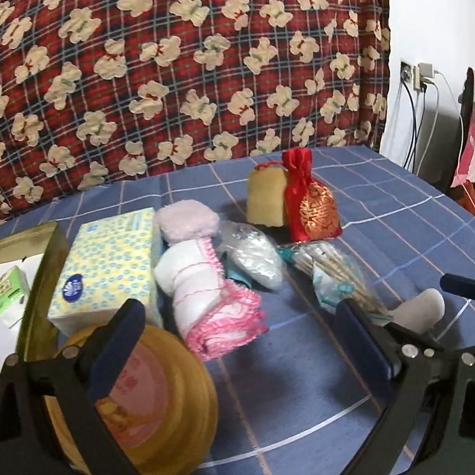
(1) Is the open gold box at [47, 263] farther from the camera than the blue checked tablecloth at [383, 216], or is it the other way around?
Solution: blue checked tablecloth
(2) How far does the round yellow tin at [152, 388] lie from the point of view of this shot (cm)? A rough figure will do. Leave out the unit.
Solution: 10
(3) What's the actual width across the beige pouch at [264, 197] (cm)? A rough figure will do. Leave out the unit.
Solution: 4
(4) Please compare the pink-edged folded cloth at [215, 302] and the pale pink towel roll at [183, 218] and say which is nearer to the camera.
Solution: pink-edged folded cloth
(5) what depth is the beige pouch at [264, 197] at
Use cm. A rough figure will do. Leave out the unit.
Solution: 26
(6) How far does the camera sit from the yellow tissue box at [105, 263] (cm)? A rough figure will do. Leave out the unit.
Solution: 17
